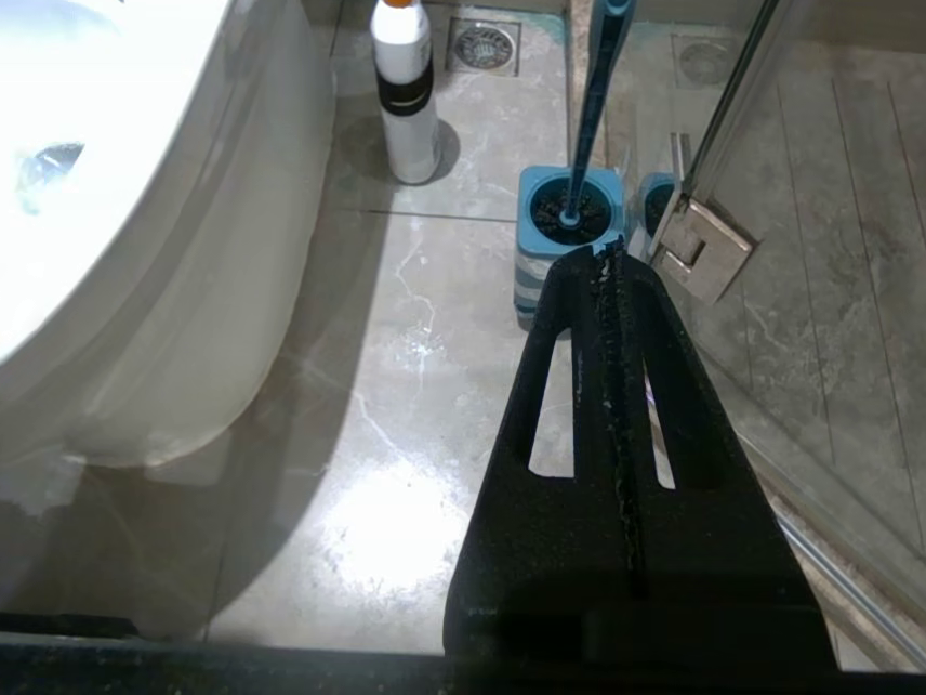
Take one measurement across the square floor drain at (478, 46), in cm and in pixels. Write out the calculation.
True size ≈ 9.4 cm
Edges: (448, 44), (517, 49)
Size in the image = √((517 - 448)² + (49 - 44)²) = 69 px
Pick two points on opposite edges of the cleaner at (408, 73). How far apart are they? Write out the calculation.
True size ≈ 5.6 cm
Edges: (377, 77), (433, 70)
Size in the image = √((433 - 377)² + (77 - 70)²) = 56 px
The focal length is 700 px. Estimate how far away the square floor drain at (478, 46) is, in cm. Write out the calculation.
Depth = focal length · true size / size in the image = 700 · 9.4 / 69 = 95.4 cm
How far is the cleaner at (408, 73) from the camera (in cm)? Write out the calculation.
Depth = focal length · true size / size in the image = 700 · 5.6 / 56 = 70.0 cm
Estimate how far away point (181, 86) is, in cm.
39.1
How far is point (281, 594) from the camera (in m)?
0.645
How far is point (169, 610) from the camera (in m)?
0.637
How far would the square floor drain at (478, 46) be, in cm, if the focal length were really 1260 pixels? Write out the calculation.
Depth = focal length · true size / size in the image = 1260 · 9.4 / 69 = 171.7 cm
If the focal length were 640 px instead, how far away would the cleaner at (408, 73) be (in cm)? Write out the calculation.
Depth = focal length · true size / size in the image = 640 · 5.6 / 56 = 64.0 cm
